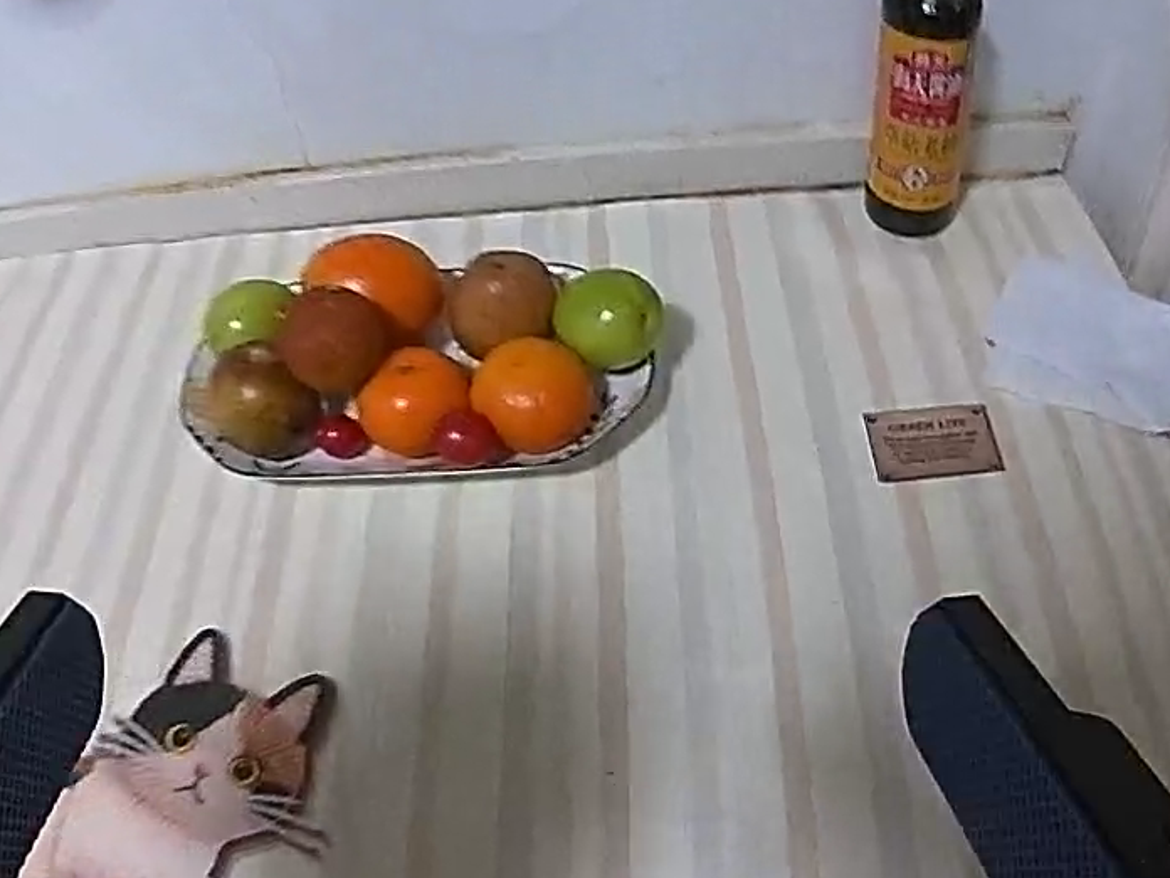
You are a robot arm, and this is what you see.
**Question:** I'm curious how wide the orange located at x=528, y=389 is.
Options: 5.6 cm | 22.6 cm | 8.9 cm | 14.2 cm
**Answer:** 5.6 cm

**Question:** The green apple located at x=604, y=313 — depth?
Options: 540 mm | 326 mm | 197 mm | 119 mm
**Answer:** 540 mm

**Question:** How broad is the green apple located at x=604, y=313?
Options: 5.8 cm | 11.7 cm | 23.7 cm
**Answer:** 5.8 cm

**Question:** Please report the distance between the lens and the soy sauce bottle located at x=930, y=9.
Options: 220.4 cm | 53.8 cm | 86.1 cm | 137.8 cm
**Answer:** 53.8 cm

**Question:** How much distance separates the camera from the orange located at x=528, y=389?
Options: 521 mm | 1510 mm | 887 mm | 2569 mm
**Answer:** 521 mm

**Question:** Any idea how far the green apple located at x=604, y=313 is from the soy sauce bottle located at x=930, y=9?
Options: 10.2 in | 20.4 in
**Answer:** 10.2 in

